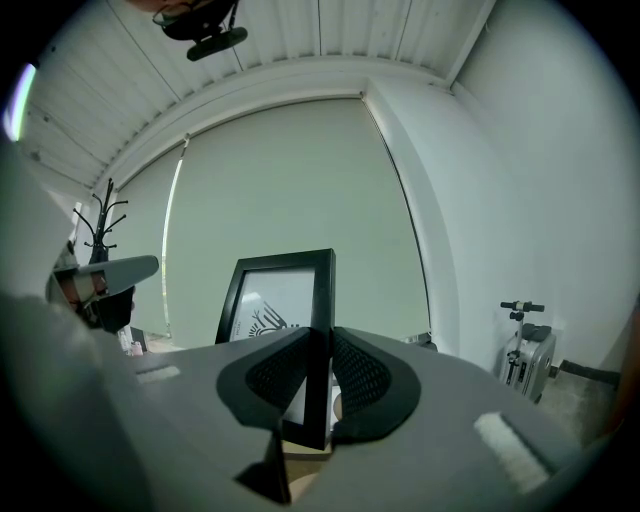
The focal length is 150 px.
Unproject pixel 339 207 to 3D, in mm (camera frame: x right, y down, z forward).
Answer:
(101, -264, 823)

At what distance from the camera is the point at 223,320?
0.122 meters

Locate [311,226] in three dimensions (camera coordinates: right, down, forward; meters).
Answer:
(-0.055, -0.153, 0.814)

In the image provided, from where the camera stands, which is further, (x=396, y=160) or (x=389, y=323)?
(x=396, y=160)

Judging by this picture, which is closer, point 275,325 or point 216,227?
point 275,325

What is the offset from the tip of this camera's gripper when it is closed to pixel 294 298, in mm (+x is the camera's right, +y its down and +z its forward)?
(-15, -16, 15)

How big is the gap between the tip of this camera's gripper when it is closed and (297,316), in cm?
1.5

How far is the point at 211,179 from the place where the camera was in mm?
898

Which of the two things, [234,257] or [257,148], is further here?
[257,148]

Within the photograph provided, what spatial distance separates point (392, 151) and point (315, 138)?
1.765 feet

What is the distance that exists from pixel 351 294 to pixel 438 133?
1.085 meters

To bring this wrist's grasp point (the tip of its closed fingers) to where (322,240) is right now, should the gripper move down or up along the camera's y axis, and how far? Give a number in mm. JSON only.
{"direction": "up", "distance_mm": 128}

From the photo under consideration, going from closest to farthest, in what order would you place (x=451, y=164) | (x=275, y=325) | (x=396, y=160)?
1. (x=275, y=325)
2. (x=451, y=164)
3. (x=396, y=160)

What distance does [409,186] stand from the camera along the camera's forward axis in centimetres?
78.6

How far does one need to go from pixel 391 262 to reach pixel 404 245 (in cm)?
12.7

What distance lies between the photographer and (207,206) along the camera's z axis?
2.844ft

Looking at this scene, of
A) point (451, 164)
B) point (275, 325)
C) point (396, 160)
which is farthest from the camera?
point (396, 160)

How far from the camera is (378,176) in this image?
0.843 metres

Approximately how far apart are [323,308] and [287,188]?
0.884 m

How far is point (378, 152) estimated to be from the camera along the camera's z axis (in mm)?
870

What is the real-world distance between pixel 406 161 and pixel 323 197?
554 mm

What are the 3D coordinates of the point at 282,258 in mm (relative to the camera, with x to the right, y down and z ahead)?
(-36, 4, 137)

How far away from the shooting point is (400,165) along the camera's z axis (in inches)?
32.13

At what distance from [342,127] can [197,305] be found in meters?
1.588

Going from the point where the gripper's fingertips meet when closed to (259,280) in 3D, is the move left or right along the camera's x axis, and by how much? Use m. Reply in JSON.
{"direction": "left", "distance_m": 0.051}

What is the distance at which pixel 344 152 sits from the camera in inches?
34.50

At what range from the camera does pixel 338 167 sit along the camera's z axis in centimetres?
86.1
